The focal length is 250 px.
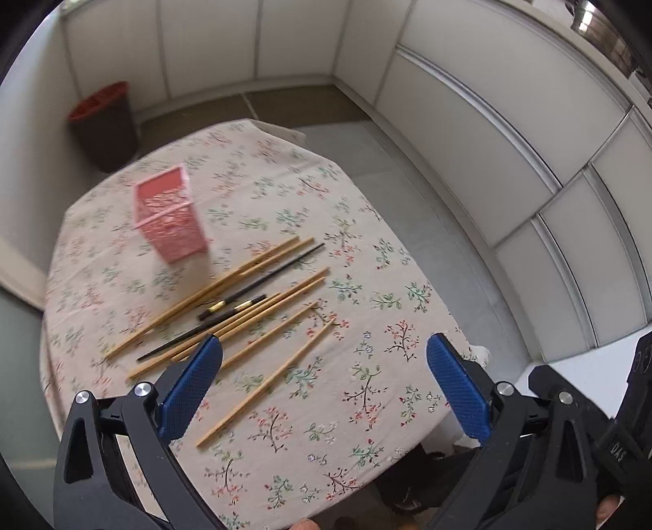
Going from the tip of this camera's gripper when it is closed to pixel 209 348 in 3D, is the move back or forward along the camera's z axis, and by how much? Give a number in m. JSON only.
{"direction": "back", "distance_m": 0.034}

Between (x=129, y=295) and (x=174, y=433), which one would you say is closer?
(x=174, y=433)

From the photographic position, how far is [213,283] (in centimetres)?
30.0

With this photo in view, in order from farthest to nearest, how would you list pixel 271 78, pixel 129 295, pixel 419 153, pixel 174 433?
pixel 271 78, pixel 419 153, pixel 129 295, pixel 174 433

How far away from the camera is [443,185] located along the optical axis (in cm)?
79.8

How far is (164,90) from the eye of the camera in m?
0.701

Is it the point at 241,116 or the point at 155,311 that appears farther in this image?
the point at 241,116

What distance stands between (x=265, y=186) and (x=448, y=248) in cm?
61.4

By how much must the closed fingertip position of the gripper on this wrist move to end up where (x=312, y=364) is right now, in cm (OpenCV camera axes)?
(-1.6, 8.1, 15.4)

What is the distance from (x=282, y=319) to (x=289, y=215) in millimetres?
159

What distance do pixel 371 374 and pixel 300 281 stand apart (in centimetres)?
15.1

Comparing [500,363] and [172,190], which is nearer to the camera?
[172,190]

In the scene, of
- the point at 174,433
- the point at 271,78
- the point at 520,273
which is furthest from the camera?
the point at 271,78

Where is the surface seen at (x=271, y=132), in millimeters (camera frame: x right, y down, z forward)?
(-126, -310, 508)

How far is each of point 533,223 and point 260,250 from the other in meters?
0.669

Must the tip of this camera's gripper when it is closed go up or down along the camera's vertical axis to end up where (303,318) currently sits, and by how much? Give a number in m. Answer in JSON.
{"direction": "down", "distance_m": 0.028}

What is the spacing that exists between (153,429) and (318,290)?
0.931 ft

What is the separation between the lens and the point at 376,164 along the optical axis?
856mm

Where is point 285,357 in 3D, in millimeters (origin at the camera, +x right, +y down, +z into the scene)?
(-48, 107, 284)

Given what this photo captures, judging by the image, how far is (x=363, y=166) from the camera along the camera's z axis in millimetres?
837

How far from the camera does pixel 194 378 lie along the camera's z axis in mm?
82

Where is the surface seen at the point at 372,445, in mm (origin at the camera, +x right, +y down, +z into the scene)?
(57, 219, 249)

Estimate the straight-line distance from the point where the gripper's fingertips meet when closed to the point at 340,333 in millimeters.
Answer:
185

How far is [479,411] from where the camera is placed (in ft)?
0.202

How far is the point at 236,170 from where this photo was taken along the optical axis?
0.392 metres

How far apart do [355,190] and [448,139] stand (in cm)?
50.2

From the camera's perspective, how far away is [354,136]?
91.6 centimetres
